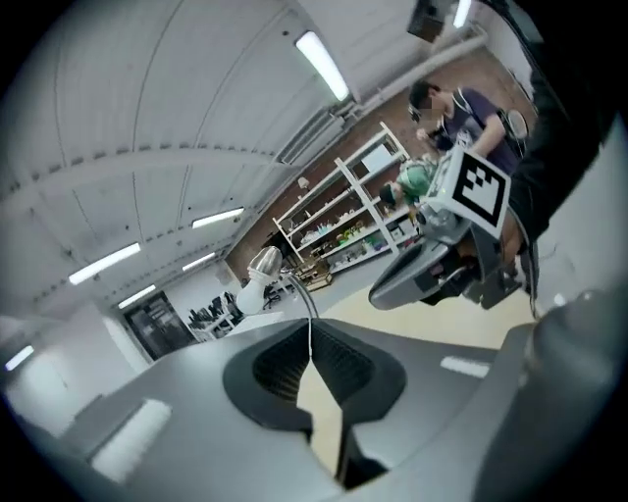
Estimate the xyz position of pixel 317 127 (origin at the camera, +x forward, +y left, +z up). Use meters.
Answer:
(2.396, -0.109, 2.377)

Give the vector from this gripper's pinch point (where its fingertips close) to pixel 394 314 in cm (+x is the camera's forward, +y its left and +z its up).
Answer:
(40.9, -32.5, -20.6)

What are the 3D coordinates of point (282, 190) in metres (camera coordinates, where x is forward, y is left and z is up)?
(4.072, 0.862, 1.716)

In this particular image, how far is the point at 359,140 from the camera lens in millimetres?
2785

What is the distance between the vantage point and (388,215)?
9.018 feet

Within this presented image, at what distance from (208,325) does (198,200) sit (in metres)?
2.862

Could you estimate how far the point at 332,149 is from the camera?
3.108 metres

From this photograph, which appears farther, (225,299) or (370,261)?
(225,299)

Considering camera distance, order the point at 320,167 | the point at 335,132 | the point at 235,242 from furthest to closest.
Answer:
1. the point at 235,242
2. the point at 320,167
3. the point at 335,132

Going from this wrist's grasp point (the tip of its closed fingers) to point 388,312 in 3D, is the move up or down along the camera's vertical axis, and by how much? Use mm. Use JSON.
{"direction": "down", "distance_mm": 210}

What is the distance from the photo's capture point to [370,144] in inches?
90.13

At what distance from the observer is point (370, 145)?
7.567 ft

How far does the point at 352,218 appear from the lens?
3.373 meters

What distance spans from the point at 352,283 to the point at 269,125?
126.48 inches

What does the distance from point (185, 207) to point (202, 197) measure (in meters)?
0.394

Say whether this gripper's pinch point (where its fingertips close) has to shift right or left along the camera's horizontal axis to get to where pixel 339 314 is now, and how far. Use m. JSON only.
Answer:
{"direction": "right", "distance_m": 0.141}

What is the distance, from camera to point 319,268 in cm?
374.9

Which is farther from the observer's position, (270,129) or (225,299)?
(225,299)

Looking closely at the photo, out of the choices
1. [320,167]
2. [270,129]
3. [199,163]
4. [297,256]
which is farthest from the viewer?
[297,256]

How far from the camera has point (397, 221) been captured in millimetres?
2715

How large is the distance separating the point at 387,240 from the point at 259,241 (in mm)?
4186

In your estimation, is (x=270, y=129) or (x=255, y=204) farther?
(x=255, y=204)

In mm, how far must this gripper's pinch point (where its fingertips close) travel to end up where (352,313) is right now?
680

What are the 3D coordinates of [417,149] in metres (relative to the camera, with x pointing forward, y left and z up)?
(2.374, -2.237, 2.127)

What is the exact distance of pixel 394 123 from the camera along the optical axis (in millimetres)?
2320

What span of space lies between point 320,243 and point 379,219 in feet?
5.744

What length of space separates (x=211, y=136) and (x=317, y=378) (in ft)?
8.616
